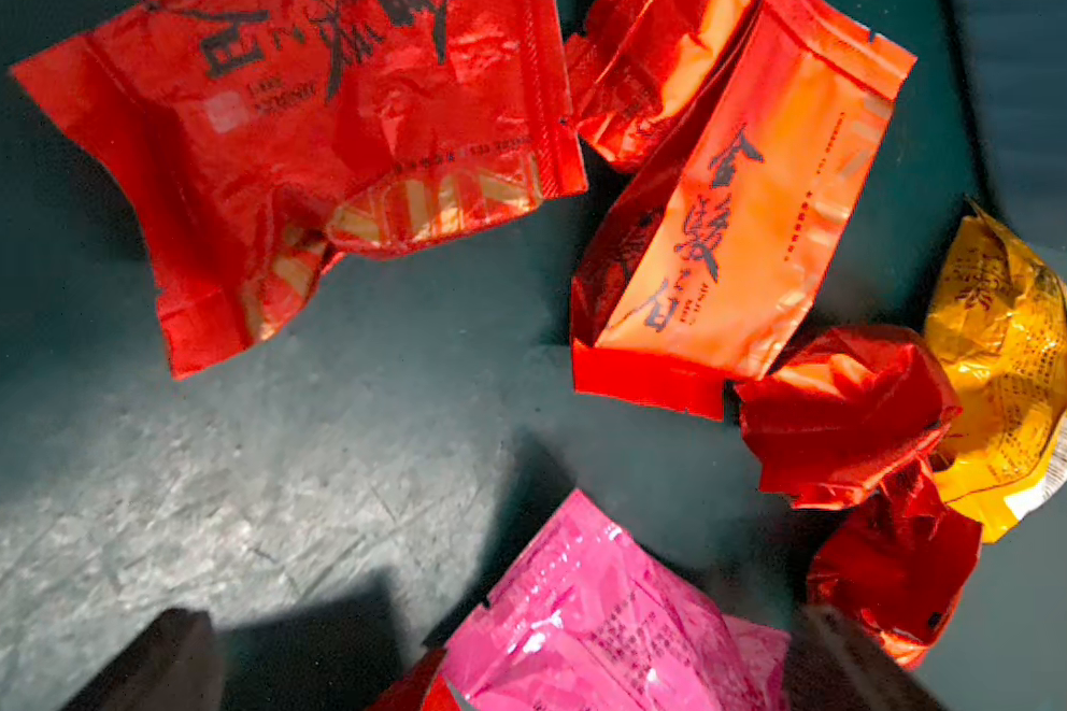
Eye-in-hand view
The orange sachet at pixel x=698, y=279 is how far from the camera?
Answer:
approximately 16.4 cm
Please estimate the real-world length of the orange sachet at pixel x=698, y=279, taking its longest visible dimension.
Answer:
approximately 9.9 cm
